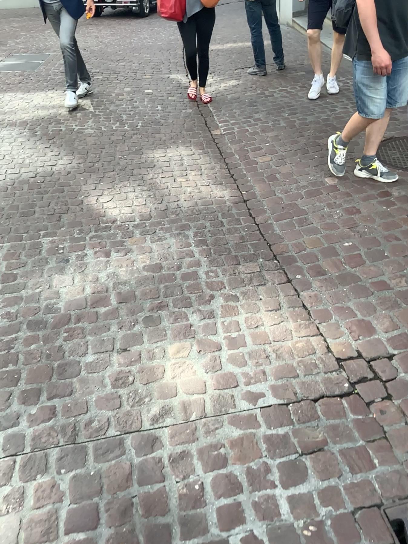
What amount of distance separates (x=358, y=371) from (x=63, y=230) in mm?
1840

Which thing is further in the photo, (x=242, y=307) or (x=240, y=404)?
(x=242, y=307)

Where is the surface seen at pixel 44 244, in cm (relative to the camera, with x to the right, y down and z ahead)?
(-90, -16, 273)

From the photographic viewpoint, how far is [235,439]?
1648mm

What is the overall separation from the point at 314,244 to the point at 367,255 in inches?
11.3

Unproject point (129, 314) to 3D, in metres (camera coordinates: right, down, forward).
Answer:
(-0.34, 0.19, 2.20)

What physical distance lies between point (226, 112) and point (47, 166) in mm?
1892

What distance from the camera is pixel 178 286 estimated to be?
2.37 metres

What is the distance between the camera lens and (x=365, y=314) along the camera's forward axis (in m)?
2.13

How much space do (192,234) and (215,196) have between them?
509mm

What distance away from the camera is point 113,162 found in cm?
369

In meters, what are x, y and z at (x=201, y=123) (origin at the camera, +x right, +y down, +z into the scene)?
(-0.02, -1.36, 4.42)

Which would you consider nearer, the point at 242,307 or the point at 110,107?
the point at 242,307

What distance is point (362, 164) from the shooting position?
3.27 m

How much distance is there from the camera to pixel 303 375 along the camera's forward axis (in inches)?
73.8

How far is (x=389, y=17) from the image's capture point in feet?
8.34

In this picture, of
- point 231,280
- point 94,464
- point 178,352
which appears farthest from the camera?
point 231,280

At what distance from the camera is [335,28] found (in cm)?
273

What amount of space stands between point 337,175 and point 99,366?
2.09 meters

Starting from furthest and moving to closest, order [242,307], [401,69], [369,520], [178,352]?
[401,69] → [242,307] → [178,352] → [369,520]

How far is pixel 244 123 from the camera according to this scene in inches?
171

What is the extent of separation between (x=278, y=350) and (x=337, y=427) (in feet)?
1.37

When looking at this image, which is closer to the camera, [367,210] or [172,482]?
[172,482]
